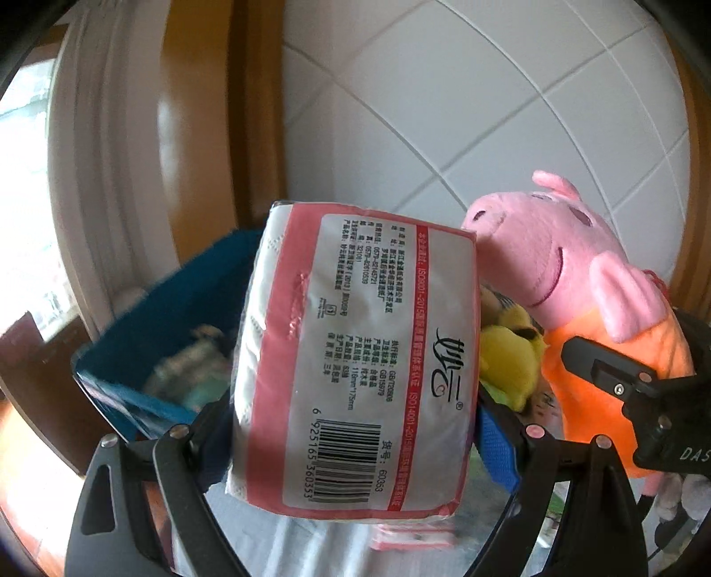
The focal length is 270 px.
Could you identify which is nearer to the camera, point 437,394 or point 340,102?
point 437,394

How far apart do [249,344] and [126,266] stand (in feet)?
4.81

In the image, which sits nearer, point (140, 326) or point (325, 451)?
point (325, 451)

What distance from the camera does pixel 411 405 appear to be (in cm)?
8.6

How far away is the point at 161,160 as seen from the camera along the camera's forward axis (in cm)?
63.8

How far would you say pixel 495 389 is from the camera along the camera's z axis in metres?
0.41

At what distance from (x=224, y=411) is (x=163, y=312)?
0.45 metres

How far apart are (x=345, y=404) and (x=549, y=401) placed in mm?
577

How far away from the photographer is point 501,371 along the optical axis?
0.41 m

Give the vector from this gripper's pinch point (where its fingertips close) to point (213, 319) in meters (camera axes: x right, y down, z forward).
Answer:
(-0.320, 0.014, 0.431)

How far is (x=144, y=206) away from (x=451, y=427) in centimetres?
136.4

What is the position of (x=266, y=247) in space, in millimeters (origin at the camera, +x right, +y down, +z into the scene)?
(-33, -19, 98)

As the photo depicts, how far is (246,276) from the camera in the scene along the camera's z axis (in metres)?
0.71

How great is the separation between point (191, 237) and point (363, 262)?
34.11 inches

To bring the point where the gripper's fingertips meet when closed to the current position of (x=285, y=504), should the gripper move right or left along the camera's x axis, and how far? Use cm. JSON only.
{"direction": "left", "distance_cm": 2.4}

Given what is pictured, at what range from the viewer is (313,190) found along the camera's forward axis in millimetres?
762

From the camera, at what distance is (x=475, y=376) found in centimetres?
9.2

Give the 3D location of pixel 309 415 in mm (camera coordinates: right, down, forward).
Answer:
(-15, 38, 83)

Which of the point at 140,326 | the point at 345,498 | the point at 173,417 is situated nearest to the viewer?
the point at 345,498

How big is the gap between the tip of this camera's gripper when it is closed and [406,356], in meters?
0.05

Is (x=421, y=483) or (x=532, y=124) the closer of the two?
(x=421, y=483)

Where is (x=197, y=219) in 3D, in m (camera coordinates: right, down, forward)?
(-0.487, -0.244, 0.720)

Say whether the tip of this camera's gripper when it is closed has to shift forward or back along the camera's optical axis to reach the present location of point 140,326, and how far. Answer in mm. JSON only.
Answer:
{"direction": "forward", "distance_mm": 222}

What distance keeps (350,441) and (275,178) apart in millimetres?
726

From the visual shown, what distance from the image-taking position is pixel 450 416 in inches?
3.39

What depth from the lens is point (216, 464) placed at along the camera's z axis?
0.228 feet

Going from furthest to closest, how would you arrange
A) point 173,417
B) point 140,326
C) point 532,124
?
point 532,124, point 140,326, point 173,417
